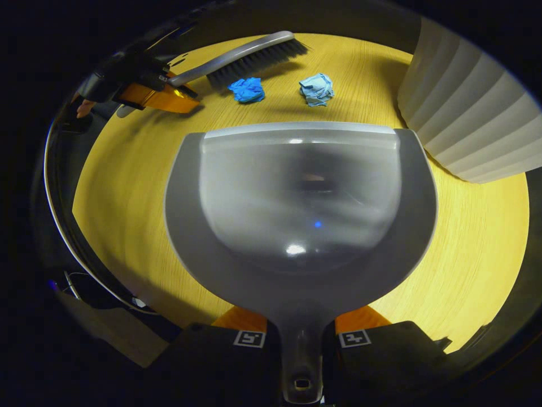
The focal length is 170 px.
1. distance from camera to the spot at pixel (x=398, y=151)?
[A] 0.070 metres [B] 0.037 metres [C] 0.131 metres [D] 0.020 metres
[C]
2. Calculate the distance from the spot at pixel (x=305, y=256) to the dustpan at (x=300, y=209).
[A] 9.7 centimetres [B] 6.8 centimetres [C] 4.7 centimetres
[C]
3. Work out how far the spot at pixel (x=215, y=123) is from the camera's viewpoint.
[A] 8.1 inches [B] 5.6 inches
[A]
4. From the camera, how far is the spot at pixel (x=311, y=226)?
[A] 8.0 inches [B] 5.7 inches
[B]
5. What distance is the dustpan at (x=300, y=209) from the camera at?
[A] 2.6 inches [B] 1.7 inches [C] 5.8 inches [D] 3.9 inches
[C]
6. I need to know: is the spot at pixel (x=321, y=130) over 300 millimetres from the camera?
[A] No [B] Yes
[A]
